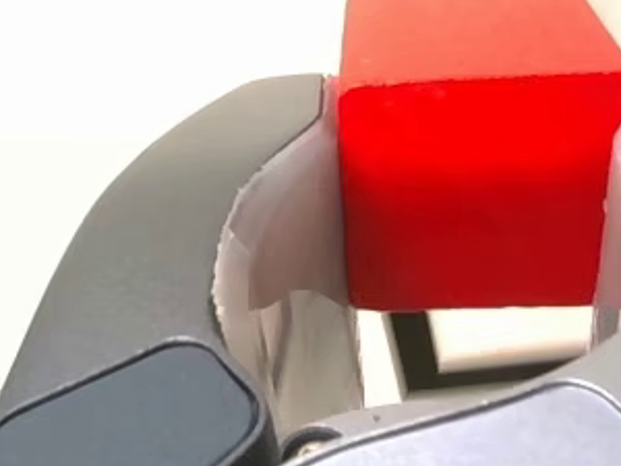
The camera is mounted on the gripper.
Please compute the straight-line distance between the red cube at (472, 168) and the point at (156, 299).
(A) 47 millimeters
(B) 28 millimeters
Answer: A
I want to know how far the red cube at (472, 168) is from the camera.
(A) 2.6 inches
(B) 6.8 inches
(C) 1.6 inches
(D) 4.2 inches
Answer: D
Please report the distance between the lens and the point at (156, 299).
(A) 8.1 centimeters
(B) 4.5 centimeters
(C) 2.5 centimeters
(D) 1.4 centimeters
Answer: A
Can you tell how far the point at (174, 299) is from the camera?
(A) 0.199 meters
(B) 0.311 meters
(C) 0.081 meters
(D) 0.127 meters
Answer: C
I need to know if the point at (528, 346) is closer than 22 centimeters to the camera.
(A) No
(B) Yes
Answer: A
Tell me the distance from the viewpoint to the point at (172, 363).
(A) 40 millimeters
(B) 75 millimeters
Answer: B
